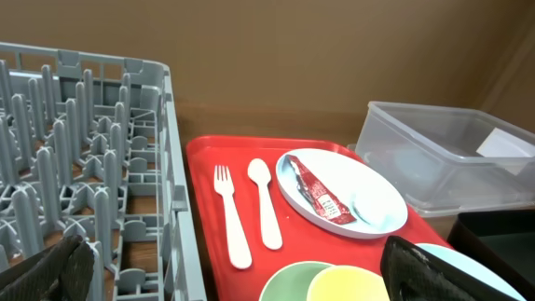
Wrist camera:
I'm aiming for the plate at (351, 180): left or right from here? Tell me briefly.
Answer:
Hmm, right.
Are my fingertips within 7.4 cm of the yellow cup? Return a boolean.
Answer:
False
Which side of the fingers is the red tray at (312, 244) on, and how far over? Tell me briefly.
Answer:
Estimate: 8.5 cm right.
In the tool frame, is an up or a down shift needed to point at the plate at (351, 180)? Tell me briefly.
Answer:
You'd move down.
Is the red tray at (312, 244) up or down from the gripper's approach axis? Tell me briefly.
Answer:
The gripper should go down.
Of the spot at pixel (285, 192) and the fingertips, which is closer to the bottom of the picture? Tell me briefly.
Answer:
The fingertips are closer to the bottom edge than the spot at pixel (285, 192).
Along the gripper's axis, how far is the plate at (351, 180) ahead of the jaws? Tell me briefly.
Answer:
32.2 cm from the fingertips.
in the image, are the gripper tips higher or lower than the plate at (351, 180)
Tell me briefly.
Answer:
The gripper tips are lower in the image.
